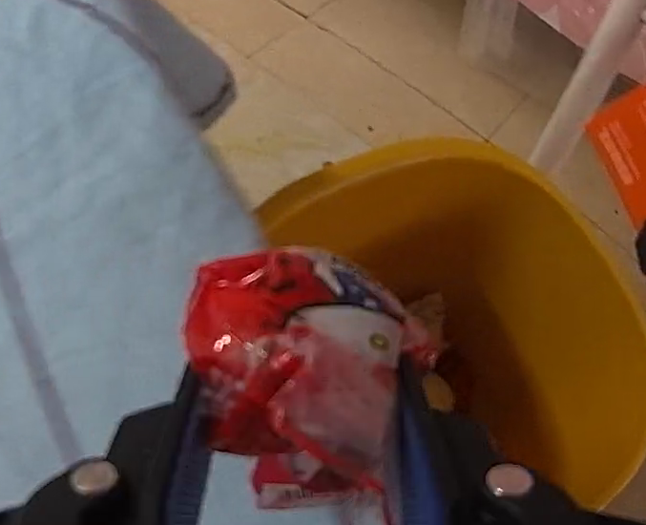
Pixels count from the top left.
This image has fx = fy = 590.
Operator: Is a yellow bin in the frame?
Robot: yep
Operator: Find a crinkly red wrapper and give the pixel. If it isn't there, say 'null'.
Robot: <291, 353>
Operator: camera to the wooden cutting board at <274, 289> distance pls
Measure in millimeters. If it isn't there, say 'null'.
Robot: null
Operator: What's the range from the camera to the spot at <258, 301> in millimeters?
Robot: 104
